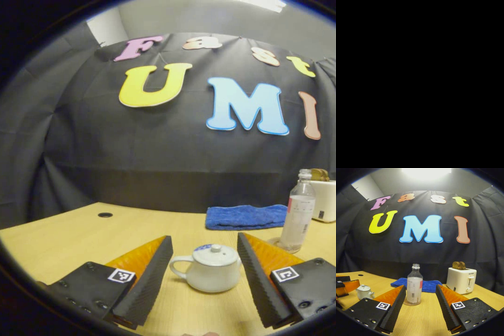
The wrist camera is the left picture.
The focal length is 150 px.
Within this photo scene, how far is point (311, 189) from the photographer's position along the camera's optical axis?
0.206 m

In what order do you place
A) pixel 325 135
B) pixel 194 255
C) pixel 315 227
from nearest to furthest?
pixel 194 255 < pixel 315 227 < pixel 325 135

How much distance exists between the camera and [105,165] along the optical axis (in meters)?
0.670

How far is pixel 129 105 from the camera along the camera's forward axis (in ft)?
2.156

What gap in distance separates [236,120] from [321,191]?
19.37 inches

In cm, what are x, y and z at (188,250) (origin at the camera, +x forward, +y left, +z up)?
(29.7, -3.6, -21.9)

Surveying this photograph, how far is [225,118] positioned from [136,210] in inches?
23.23

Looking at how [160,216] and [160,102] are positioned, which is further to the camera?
[160,102]

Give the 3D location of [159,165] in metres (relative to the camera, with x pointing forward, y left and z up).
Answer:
(0.618, 0.034, 0.014)

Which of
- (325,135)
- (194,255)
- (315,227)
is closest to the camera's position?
(194,255)

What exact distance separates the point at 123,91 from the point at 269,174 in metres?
0.849

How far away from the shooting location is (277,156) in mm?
518

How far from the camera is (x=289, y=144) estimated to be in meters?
0.507

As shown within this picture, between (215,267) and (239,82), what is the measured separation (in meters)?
0.825

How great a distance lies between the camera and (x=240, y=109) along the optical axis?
559 mm

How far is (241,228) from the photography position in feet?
1.277

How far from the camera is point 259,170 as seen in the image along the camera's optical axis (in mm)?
534

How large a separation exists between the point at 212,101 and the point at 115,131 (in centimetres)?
47.1

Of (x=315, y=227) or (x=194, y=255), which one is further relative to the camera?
(x=315, y=227)

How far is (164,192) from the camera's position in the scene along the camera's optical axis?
0.620m

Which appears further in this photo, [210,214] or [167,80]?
[167,80]

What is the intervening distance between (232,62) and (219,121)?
1.573ft

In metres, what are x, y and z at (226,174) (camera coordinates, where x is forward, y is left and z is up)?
(0.562, -0.235, -0.028)
